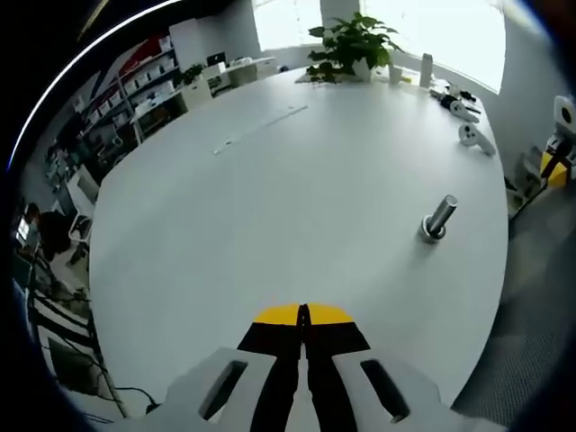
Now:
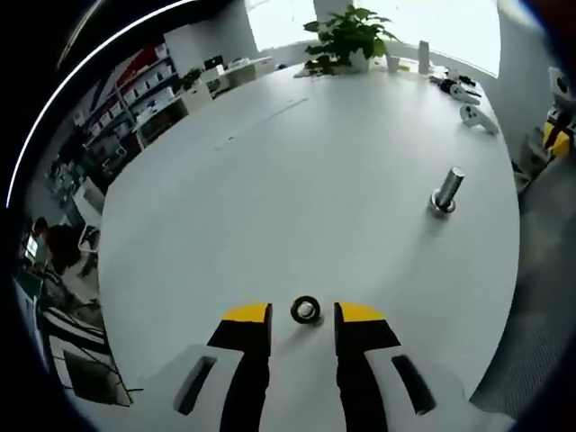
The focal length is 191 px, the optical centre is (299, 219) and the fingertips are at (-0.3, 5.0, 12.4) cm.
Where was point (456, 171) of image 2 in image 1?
[450, 201]
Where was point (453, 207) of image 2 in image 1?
[443, 233]
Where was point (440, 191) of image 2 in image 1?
[432, 217]
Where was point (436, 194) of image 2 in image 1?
[428, 220]
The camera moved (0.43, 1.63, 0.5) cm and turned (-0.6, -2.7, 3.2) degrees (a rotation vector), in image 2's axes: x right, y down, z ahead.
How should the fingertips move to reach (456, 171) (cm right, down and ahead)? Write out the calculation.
In image 1: (450, 201)
Lens distortion: too large to triangulate
Depth by eye ≈ 14.4 cm
Right of the camera ≈ 16.4 cm
Down from the camera ≈ -5.0 cm
Offset = (right, down, depth) − fingertips = (16.4, -5.0, 14.4) − (-0.3, 5.0, 12.4) = (16.7, -10.0, 2.0) cm
Between the fingers? no
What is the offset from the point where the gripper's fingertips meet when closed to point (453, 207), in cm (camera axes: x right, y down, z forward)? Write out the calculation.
In image 1: (443, 233)
Lens distortion: too large to triangulate
Depth by eye ≈ 17.7 cm
Right of the camera ≈ 18.8 cm
Down from the camera ≈ -1.4 cm
Offset = (right, down, depth) − fingertips = (18.8, -1.4, 17.7) − (-0.3, 5.0, 12.4) = (19.1, -6.4, 5.3) cm
Between the fingers? no
